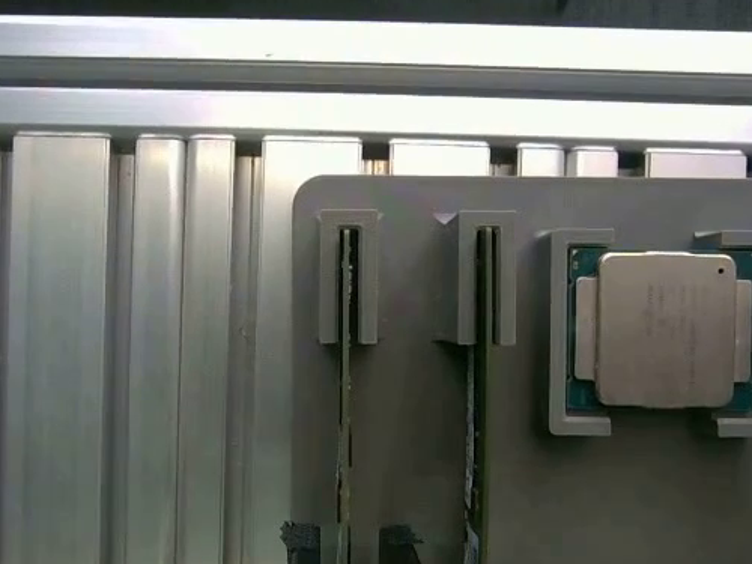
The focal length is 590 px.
<question>Give your best guess for how wide the square silver CPU chip is. Roughly is fine. Answer in a sentence.</question>
<answer>It's about 38 millimetres across.</answer>
<question>What distance separates the square silver CPU chip from the camera? Roughly is fine. Tell me briefly.</question>
<answer>About 162 millimetres from the camera.</answer>
